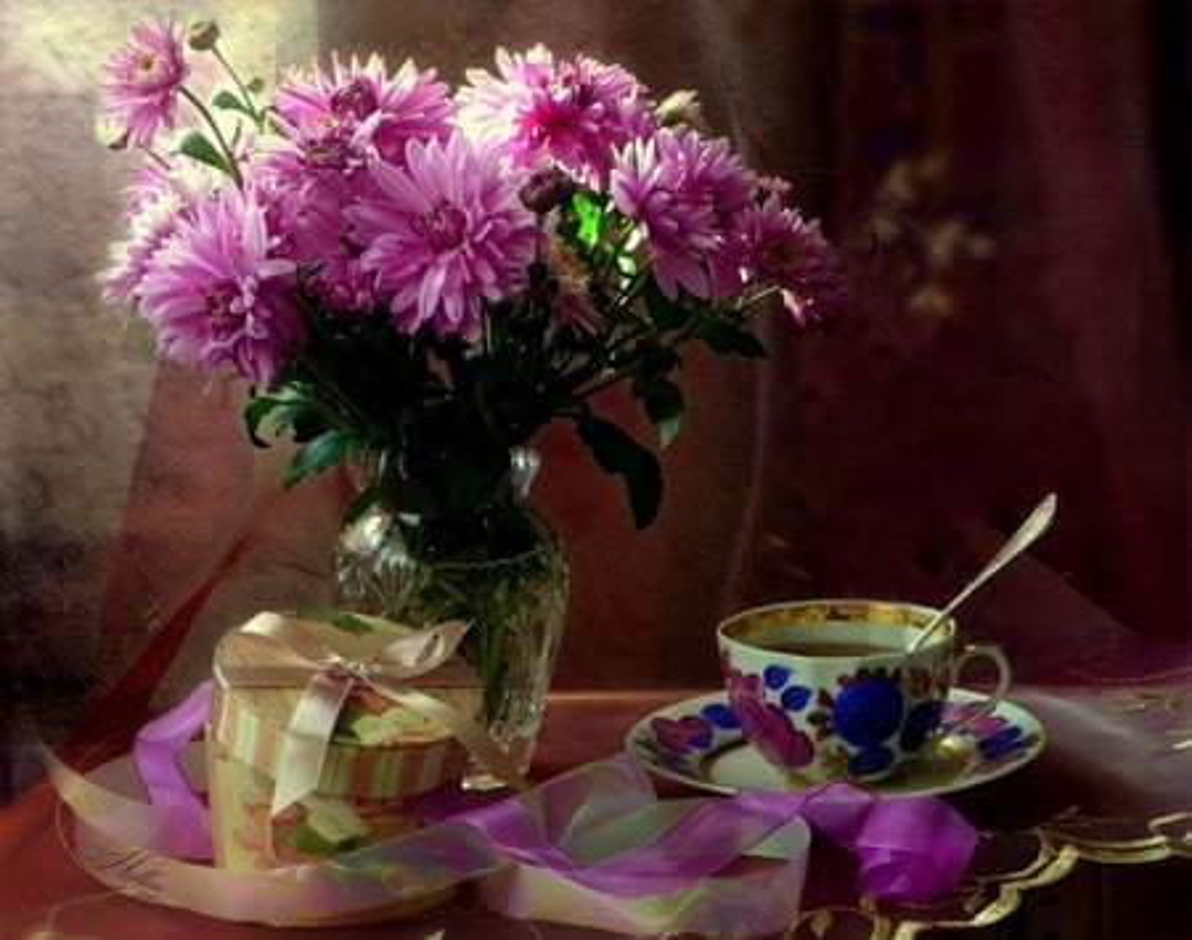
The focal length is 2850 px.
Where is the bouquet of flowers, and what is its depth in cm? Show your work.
Pixel: (446, 255)
Edge pixels: (128, 213), (838, 308)
Span in pixels = sqrt((838 - 128)^2 + (308 - 213)^2) = 716 px
Physical span ≈ 24.8 cm
Distance from the camera = focal length * physical span / span in pixels = 2850 * 24.8 / 716 = 98.7 cm
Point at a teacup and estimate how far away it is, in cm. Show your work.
Pixel: (846, 684)
Edge pixels: (727, 684), (1007, 687)
Span in pixels = sqrt((1007 - 727)^2 + (687 - 684)^2) = 280 px
Physical span ≈ 10.1 cm
Distance from the camera = focal length * physical span / span in pixels = 2850 * 10.1 / 280 = 102.8 cm
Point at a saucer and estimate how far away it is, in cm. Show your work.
Pixel: (737, 763)
Edge pixels: (626, 748), (1039, 748)
Span in pixels = 1039 - 626 = 413 px
Physical span ≈ 15.5 cm
Distance from the camera = focal length * physical span / span in pixels = 2850 * 15.5 / 413 = 107.0 cm
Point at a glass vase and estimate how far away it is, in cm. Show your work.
Pixel: (475, 597)
Edge pixels: (380, 504), (549, 687)
Span in pixels = sqrt((549 - 380)^2 + (687 - 504)^2) = 249 px
Physical span ≈ 9.0 cm
Distance from the camera = focal length * physical span / span in pixels = 2850 * 9.0 / 249 = 103.0 cm
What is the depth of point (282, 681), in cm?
95.0
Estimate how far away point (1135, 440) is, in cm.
127.8
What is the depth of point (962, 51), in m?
1.248
